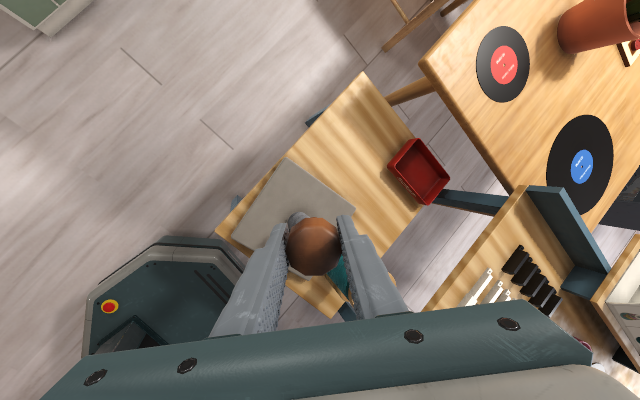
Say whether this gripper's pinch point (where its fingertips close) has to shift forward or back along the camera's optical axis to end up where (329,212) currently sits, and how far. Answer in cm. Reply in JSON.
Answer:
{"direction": "forward", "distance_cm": 50.4}

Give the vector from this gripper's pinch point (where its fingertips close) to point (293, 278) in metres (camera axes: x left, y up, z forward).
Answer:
(0.071, -0.198, 0.528)

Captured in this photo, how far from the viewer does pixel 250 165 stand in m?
1.19

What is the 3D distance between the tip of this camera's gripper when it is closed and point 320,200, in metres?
0.49

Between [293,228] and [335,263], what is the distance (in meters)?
0.04

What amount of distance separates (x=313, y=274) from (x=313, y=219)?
0.124ft

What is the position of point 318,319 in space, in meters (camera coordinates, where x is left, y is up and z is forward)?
(0.008, -0.650, 1.396)

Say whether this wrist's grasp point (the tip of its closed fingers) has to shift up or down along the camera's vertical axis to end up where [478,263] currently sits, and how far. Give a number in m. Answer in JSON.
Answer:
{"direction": "down", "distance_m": 0.123}

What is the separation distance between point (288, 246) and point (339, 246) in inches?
1.35

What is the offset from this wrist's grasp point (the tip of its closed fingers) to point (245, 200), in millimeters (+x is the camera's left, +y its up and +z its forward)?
(189, 25, 460)

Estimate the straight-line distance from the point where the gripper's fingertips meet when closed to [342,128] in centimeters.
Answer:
56.8

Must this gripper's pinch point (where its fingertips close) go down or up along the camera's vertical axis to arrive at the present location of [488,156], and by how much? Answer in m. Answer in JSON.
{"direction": "up", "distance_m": 0.138}

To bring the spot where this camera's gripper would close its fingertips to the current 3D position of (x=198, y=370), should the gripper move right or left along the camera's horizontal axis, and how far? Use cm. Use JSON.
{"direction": "left", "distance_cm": 2.5}

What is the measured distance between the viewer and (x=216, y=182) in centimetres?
115.2

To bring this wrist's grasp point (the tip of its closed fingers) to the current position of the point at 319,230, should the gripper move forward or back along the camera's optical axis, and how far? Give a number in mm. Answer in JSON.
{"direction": "back", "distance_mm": 38}

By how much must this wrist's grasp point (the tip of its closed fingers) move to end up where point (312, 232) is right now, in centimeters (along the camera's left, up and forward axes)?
(0.0, 0.5, -3.9)

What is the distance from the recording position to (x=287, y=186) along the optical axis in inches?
26.20

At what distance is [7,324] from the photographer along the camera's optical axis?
0.99 metres

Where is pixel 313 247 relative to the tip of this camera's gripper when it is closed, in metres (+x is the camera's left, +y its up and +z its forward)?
(-0.001, -0.004, -0.040)

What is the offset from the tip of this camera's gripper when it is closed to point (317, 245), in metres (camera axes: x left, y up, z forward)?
(-0.003, -0.003, -0.040)
